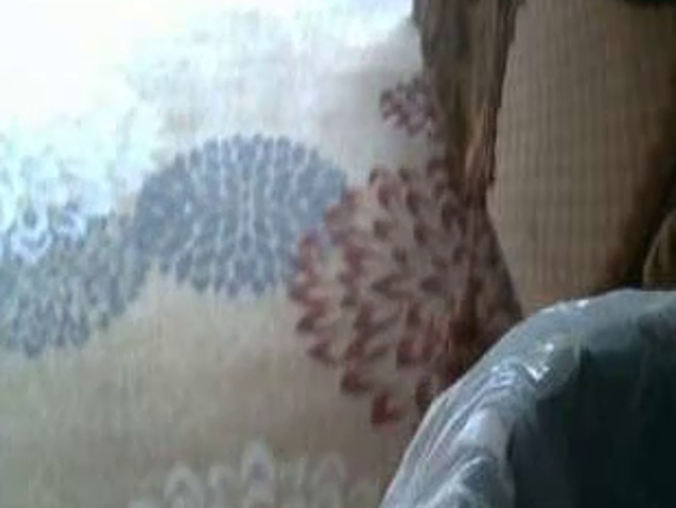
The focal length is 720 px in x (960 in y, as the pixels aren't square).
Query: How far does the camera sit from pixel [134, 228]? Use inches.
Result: Somewhere near 56.0 inches.
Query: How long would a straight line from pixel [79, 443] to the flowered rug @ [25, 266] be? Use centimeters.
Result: approx 38.6 centimeters
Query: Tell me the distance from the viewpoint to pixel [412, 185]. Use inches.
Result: I'd say 59.8 inches.
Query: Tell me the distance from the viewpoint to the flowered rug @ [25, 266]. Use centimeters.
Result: About 134.7 centimeters from the camera.
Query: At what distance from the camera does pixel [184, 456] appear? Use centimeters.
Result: The camera is 104.6 centimeters from pixel [184, 456].
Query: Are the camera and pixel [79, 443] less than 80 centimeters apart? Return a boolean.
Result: false
